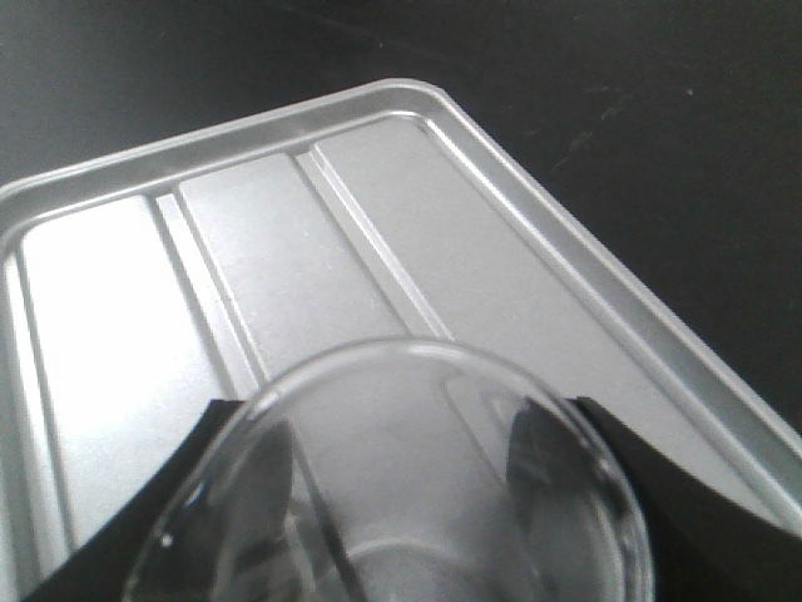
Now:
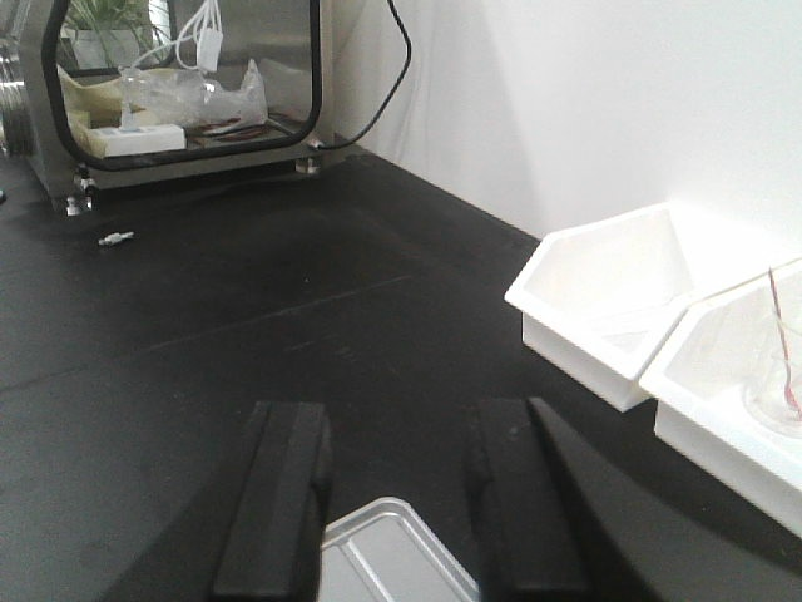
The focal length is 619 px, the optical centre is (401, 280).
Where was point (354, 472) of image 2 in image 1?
[347, 51]
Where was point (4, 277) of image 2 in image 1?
out of view
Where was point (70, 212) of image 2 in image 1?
out of view
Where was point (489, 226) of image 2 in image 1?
out of view
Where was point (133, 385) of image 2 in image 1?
out of view
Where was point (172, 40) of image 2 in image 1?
out of view
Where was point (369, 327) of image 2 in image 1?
out of view
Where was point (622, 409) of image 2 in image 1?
out of view
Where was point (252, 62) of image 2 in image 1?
out of view
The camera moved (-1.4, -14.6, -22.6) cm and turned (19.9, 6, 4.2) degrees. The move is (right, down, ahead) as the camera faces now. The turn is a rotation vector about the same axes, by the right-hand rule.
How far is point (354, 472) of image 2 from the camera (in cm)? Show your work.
Match in image 1: (347, 51)
Lens distortion: small
With the camera's turn undone = (347, 51) rotated by (-19.9, -6, -4.2) degrees = (277, 281)
Disparity in y = 281 − 472 = -191 px
Pixels from centre = 281 − 280 = 1 px
Depth = (focal length × move down − pixels from centre × move ahead) / disparity = (619 × (-14.6) − 1 × (-22.6)) / (-191) = (-9037.4 − (-22.6)) / (-191) = -9014.8 / (-191) = 47.2 cm
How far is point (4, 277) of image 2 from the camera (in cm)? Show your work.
Match in image 1: out of view, so can't triangulate
Depth ≈ 71.9 cm
